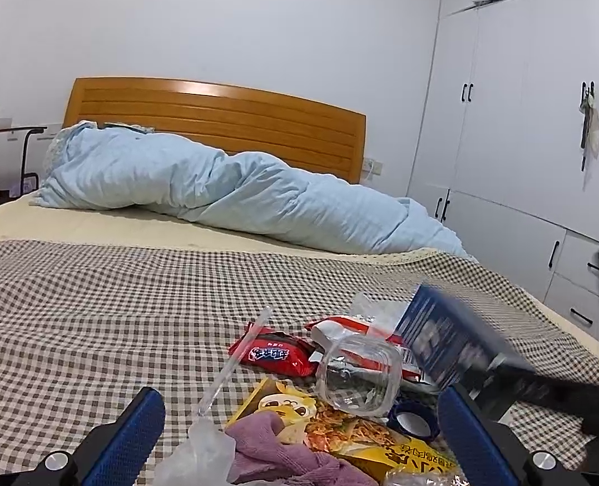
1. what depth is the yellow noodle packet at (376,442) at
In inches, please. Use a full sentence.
From where the picture was taken, the yellow noodle packet at (376,442) is about 8.7 in away.
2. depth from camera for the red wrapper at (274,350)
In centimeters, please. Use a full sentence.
The distance from the camera to the red wrapper at (274,350) is 36.3 cm.
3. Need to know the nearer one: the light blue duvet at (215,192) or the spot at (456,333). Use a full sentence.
Of the light blue duvet at (215,192) and the spot at (456,333), the camera is closer to the spot at (456,333).
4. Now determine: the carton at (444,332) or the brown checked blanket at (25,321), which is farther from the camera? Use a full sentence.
Comparing how far the carton at (444,332) and the brown checked blanket at (25,321) are from the camera, the farther is the brown checked blanket.
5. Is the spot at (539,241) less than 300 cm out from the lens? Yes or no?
Yes.
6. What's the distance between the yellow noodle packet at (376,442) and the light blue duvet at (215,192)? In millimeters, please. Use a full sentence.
Measured in 3D, the distance from the yellow noodle packet at (376,442) to the light blue duvet at (215,192) is 832 mm.
